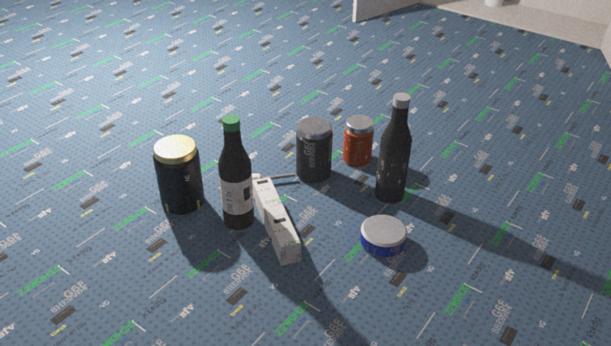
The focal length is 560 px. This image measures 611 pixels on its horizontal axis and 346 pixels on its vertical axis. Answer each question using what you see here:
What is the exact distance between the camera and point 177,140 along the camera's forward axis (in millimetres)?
1059

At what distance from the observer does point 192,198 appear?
107.8cm

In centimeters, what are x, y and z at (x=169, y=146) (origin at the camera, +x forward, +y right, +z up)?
(104.1, -25.3, 4.9)

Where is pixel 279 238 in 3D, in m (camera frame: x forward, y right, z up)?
(0.981, -0.046, -0.116)

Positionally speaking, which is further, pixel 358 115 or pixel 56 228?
pixel 358 115

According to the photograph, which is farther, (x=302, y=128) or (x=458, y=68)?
(x=458, y=68)

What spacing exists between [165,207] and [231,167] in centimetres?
20.0

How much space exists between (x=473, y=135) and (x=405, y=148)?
358 mm

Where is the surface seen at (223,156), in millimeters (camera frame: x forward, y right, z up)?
(979, -143, 30)

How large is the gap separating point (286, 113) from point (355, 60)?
359 mm

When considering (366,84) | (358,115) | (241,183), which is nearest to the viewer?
(241,183)

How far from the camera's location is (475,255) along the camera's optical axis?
3.348 feet

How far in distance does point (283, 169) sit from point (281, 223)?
0.758ft

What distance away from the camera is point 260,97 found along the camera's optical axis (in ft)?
4.801

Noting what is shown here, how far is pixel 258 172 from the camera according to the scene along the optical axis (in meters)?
1.209

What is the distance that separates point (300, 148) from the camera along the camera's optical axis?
113.7cm

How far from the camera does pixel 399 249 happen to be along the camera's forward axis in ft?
3.302

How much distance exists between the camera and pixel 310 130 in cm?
111.4

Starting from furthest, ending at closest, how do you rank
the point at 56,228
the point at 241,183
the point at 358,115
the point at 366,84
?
the point at 366,84, the point at 358,115, the point at 56,228, the point at 241,183

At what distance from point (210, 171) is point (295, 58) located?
0.580m

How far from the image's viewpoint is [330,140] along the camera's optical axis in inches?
44.43

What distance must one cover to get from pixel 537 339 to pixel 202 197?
0.649 metres

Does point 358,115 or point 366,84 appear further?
point 366,84
